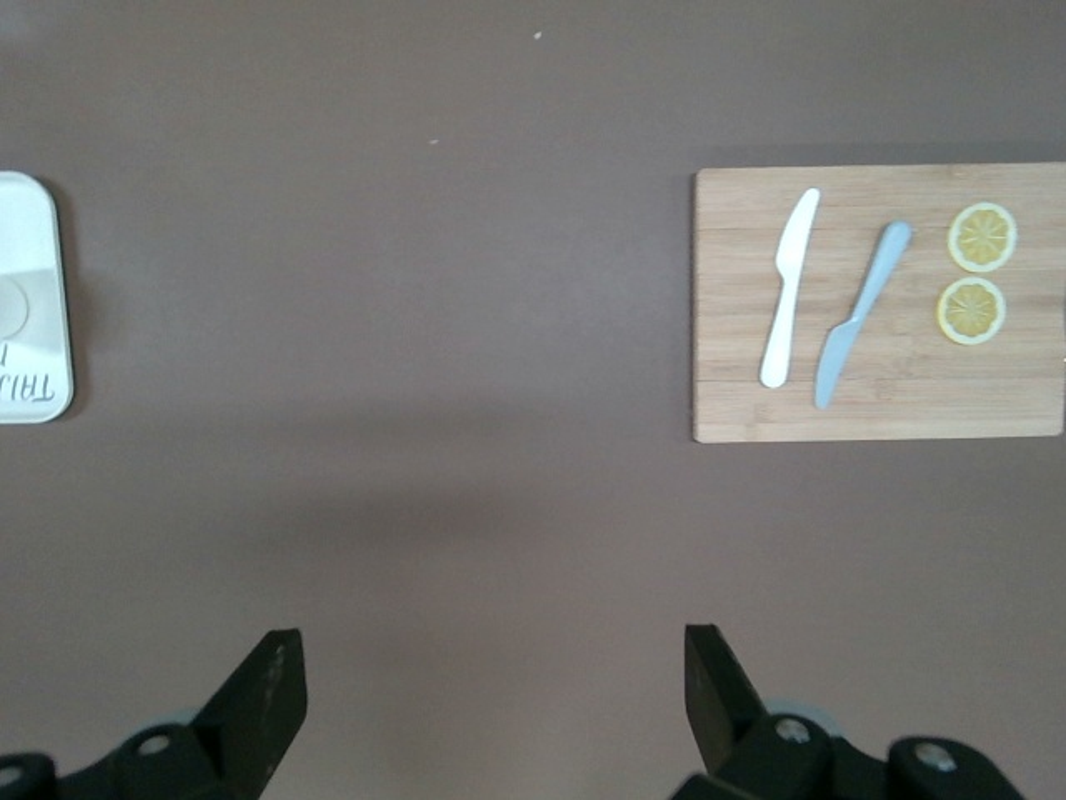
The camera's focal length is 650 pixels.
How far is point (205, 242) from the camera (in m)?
0.57
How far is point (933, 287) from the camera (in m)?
0.55
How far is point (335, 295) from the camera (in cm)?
57.7
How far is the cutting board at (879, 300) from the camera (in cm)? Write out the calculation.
Real span ≈ 23.6 cm
Edges: (877, 165), (882, 438)
Apparent span = √((882 - 877)² + (438 - 165)²) = 273 px
Distance = focal length · real span / apparent span = 650 · 23.6 / 273 = 56.2 cm
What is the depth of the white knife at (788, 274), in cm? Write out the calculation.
Real span ≈ 16.6 cm
Edges: (768, 385), (803, 193)
Apparent span = √((803 - 768)² + (385 - 193)²) = 195 px
Distance = focal length · real span / apparent span = 650 · 16.6 / 195 = 55.3 cm
